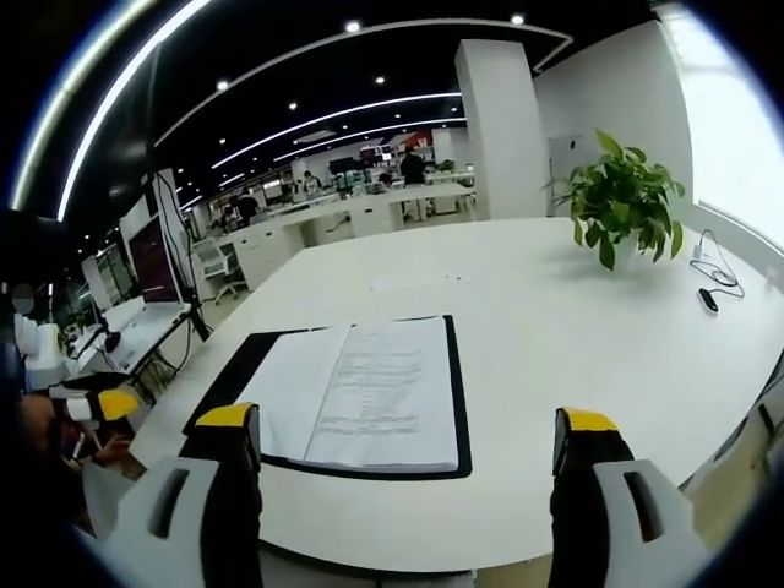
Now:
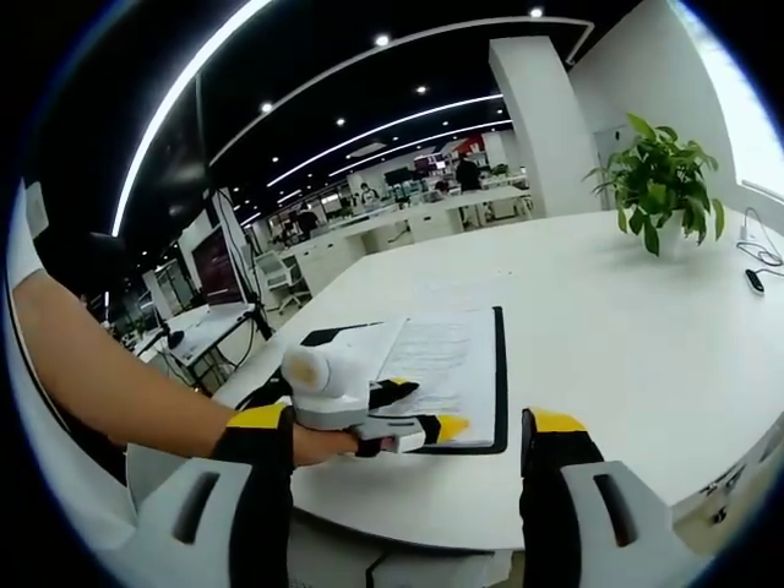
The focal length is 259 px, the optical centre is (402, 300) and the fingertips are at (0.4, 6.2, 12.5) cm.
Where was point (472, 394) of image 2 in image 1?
[430, 414]
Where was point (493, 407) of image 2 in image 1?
[452, 428]
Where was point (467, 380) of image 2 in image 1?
[423, 398]
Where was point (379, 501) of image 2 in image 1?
[346, 528]
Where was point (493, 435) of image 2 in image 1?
[456, 458]
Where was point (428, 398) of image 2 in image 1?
[383, 418]
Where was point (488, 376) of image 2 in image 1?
[444, 394]
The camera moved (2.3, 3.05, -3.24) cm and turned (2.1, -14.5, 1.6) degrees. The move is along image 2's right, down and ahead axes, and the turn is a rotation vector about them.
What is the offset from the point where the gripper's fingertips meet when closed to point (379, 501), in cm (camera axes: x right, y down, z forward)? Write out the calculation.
Match in image 1: (346, 528)
Lens distortion: too large to triangulate
Estimated depth ≈ 21.5 cm
Right of the camera ≈ -2.5 cm
Down from the camera ≈ 21.5 cm
From the fingertips = (right, down, depth) - fingertips = (-2.5, 21.5, 21.5) - (0.4, 6.2, 12.5) = (-2.9, 15.3, 9.0) cm
If I closed now, would that point be between the fingertips? no
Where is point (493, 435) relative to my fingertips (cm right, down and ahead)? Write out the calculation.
Match in image 1: (456, 458)
Lens distortion: too large to triangulate
Estimated depth ≈ 24.4 cm
Right of the camera ≈ 9.9 cm
Down from the camera ≈ 14.8 cm
From the fingertips = (right, down, depth) - fingertips = (9.9, 14.8, 24.4) - (0.4, 6.2, 12.5) = (9.5, 8.6, 11.9) cm
If I closed now, would that point be between the fingertips? no
